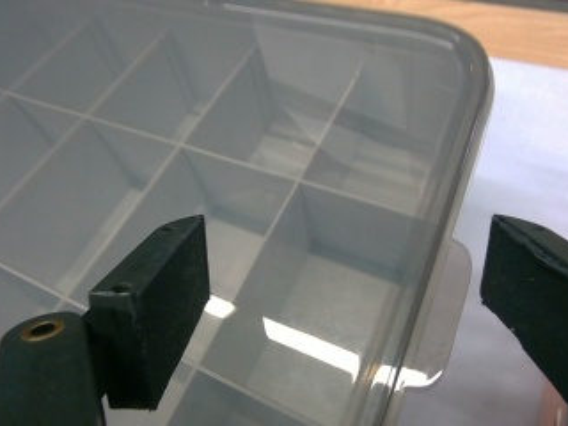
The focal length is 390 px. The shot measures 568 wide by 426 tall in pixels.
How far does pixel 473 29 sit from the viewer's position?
29.8 centimetres

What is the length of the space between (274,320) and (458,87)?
0.133 m

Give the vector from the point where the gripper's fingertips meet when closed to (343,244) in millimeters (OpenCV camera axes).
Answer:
(11, 8, 72)

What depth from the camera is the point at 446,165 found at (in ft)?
0.446

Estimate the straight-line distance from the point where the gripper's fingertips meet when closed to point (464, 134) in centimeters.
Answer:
6.6

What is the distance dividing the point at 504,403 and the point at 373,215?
0.094m

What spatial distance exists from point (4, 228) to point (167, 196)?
75 mm

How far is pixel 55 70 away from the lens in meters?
0.243

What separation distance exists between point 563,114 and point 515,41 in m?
0.097

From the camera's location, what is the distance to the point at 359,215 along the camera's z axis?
15.9 centimetres

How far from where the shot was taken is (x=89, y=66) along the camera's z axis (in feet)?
0.838

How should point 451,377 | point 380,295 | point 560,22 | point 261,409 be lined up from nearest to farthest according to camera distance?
point 261,409, point 451,377, point 380,295, point 560,22

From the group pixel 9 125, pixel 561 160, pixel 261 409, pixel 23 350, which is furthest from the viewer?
pixel 9 125

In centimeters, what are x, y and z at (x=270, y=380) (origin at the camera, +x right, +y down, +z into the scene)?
(-0.6, 7.4, 17.0)

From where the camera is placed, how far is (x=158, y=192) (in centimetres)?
18.0

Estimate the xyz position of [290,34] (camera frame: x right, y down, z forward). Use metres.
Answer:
(0.003, -0.092, 0.198)

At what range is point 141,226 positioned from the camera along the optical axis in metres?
0.175

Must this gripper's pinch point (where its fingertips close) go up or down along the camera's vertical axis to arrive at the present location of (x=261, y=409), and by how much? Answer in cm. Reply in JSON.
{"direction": "down", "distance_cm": 5.6}

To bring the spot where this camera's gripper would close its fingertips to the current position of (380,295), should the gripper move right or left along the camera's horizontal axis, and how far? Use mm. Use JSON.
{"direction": "right", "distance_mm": 29}

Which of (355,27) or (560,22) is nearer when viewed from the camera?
(355,27)

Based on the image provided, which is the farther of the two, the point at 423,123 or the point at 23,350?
the point at 423,123

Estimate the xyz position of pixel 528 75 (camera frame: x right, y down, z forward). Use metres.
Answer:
(0.161, -0.091, 0.241)

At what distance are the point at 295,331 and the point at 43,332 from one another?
0.128 m

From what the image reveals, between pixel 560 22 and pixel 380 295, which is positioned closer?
pixel 380 295

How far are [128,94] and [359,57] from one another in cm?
13.0

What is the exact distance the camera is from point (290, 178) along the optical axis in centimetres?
16.1

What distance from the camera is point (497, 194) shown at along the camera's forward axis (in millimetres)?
201
